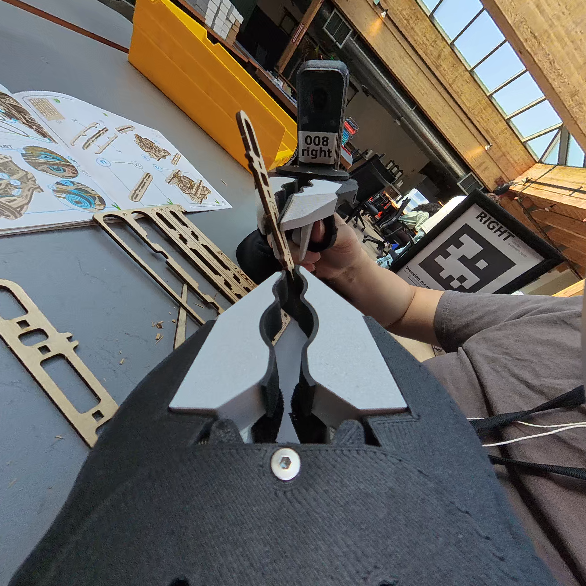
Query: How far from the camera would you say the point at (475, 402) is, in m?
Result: 0.262 m.
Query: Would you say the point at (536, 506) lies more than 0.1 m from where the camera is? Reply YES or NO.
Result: YES.
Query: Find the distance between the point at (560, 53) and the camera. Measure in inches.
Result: 111.3 in.
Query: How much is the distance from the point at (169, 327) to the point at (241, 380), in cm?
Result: 12.0 cm.
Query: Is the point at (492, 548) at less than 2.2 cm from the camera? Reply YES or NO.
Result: NO.
